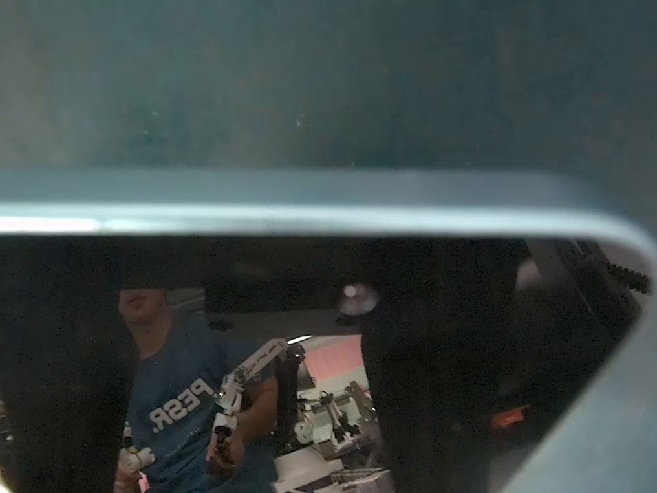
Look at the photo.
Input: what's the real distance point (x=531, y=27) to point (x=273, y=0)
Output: 0.071 m
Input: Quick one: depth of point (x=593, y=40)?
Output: 0.129 m
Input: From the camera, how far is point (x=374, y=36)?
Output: 0.134 m
